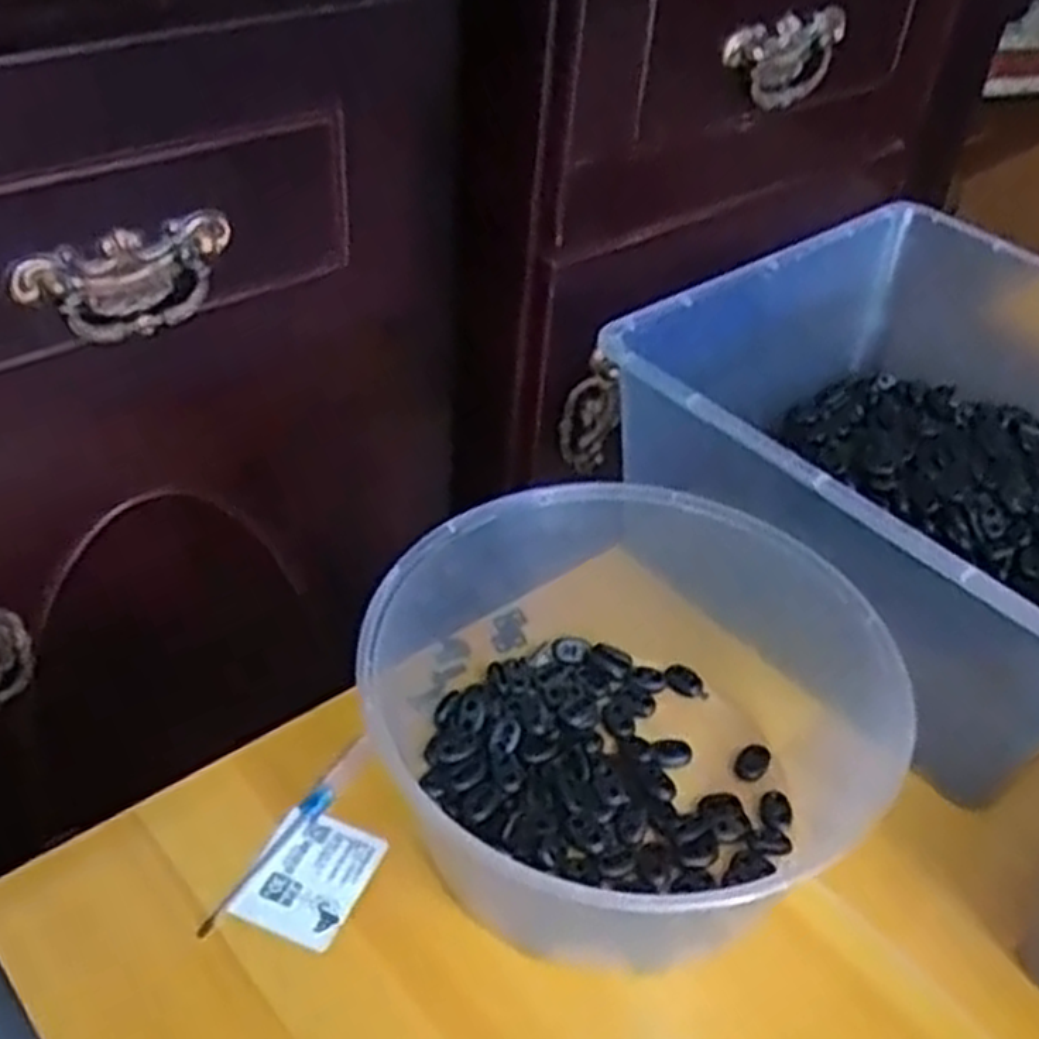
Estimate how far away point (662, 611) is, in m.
0.476
